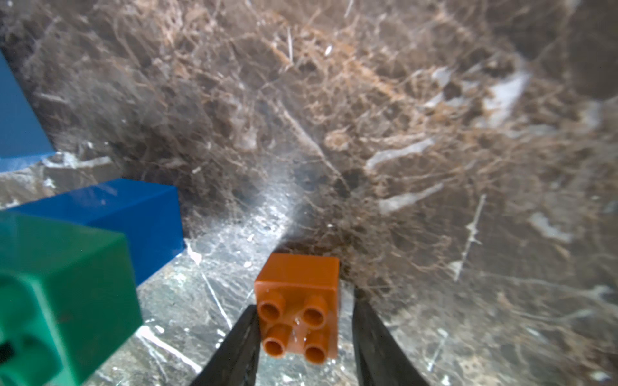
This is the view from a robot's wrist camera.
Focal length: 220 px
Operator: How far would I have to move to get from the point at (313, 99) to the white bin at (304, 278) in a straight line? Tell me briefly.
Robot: I can't tell, because I don't see any white bin.
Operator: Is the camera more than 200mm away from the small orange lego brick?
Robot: no
